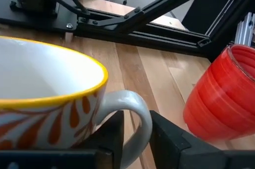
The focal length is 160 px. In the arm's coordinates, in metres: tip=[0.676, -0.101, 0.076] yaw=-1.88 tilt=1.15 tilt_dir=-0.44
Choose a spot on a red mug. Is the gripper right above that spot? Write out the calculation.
Red mug: pixel (231, 98)
Spot straight below the gripper: (112, 160)
Error right in the image ≈ 0.095 m
Error up in the image ≈ 0.037 m
Image right, in the arm's axes = (cos(yaw), sin(yaw)) = (cos(-1.88), sin(-1.88)) = (-0.304, -0.953)
Image up, in the arm's axes = (-sin(yaw), cos(yaw)) = (0.953, -0.304)
Move = error right · image right + error up · image up = 0.095 · (-0.304, -0.953) + 0.037 · (0.953, -0.304) = (0.006, -0.102) m
New position = tip + move = (0.676, -0.101) + (0.006, -0.102) = (0.682, -0.203) m
Distance to move = √(0.006² + (-0.102)²) = 0.102 m
Lined up (within 0.02 m)? 0.102 ≥ 0.02, so no
